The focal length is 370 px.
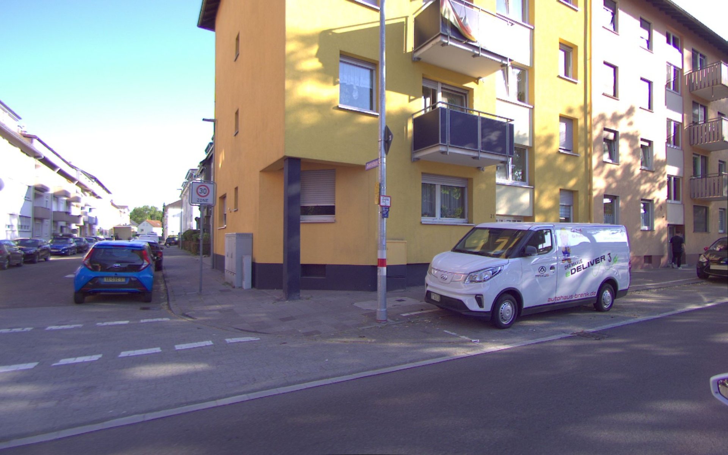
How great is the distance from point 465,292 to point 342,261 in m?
4.47

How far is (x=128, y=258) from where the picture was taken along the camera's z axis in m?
9.33

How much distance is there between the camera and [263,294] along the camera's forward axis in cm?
979

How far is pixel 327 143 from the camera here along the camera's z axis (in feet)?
31.1

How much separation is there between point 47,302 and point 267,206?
5.49 meters

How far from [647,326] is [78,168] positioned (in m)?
74.0

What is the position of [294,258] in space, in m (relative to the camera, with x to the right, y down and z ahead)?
(-1.77, 0.67, 9.15)

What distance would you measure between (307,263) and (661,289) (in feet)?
35.2

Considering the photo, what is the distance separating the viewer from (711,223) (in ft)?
73.1

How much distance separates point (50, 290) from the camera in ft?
33.9

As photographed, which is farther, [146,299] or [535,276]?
[146,299]

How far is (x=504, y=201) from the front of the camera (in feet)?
42.5

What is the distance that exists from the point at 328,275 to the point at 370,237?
5.11 feet

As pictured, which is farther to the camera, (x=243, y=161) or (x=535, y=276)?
(x=243, y=161)

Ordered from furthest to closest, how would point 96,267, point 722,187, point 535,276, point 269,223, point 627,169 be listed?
point 722,187 > point 627,169 > point 269,223 > point 96,267 > point 535,276

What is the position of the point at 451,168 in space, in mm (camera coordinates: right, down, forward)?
(2638, -1830, 11597)

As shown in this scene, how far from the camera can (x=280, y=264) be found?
1079 cm

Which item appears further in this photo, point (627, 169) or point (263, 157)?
point (627, 169)

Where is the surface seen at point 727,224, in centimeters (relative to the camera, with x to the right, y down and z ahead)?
(2265, -37, 2344)

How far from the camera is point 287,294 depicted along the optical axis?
9.06m

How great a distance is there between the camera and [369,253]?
1014 cm

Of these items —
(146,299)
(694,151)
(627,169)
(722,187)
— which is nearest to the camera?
(146,299)

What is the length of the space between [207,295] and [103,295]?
107 inches
